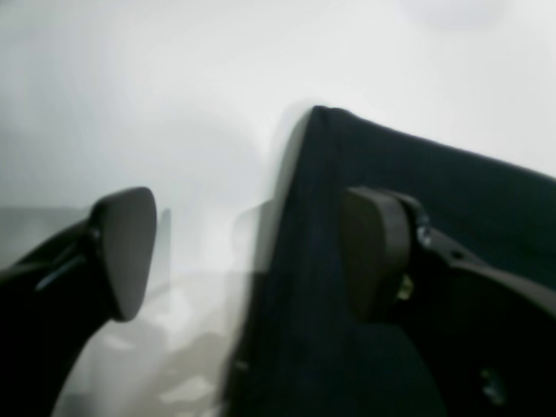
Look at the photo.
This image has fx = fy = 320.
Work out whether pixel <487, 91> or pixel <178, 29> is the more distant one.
My answer is pixel <487, 91>.
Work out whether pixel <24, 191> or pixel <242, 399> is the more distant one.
My answer is pixel <242, 399>.
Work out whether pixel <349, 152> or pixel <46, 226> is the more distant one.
My answer is pixel <349, 152>.
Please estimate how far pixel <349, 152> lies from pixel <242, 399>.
The distance is about 14.1 cm.
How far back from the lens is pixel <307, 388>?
16.4 cm from the camera.
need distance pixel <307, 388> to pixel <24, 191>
Around 16.8 cm.
